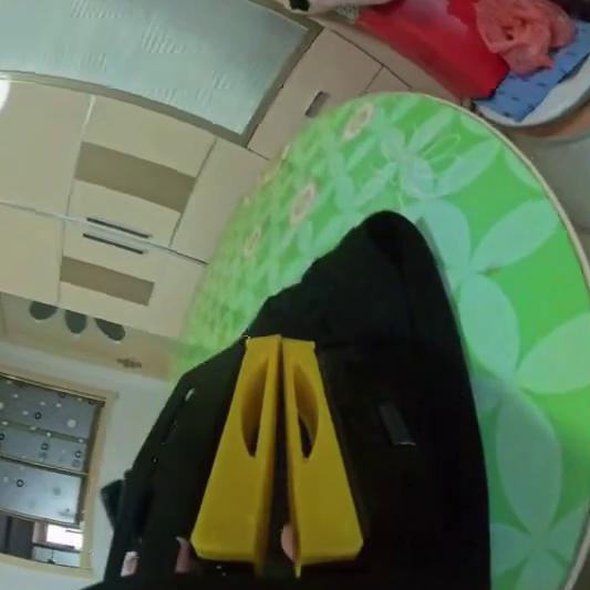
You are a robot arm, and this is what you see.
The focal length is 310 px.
larger camera distance the spot at (18, 342) or the spot at (132, 146): The spot at (18, 342)
larger camera distance the spot at (20, 248) or the spot at (126, 376): The spot at (126, 376)
larger camera distance the spot at (103, 151) or the spot at (18, 508): The spot at (18, 508)
